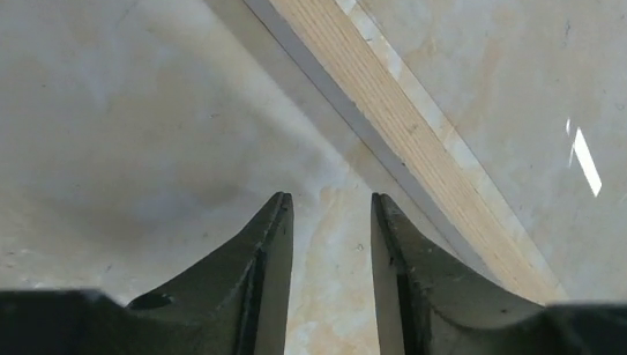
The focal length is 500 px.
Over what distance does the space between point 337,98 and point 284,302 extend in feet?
0.244

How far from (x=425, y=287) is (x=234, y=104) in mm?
91

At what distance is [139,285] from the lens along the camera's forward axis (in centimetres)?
15.5

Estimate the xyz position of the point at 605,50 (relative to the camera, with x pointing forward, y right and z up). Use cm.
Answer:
(20.8, 12.7, 5.5)

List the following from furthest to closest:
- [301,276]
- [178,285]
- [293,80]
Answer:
[301,276] → [293,80] → [178,285]

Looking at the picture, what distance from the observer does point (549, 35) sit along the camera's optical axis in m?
0.193

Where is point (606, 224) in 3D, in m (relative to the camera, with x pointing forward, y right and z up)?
(0.241, 0.144, -0.023)

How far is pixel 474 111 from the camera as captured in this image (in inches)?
7.41

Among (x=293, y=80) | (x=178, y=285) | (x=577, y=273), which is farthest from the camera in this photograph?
(x=577, y=273)

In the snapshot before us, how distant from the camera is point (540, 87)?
19.8 cm

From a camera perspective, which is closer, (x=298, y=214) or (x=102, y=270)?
(x=102, y=270)

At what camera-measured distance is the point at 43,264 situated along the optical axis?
5.60 inches

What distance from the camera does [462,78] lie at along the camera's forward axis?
7.14 inches

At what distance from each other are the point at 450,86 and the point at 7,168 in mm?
142

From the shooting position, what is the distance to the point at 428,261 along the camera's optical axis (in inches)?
3.65

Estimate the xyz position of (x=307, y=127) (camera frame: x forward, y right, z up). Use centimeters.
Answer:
(16.2, -0.2, 1.6)

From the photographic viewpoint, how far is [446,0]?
17.0 centimetres

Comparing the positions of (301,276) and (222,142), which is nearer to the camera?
(222,142)

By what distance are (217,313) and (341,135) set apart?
10.9 centimetres

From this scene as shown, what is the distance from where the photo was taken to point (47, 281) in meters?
0.144

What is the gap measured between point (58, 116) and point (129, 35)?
0.093 ft

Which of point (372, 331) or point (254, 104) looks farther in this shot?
point (372, 331)

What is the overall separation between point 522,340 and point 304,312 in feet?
0.488
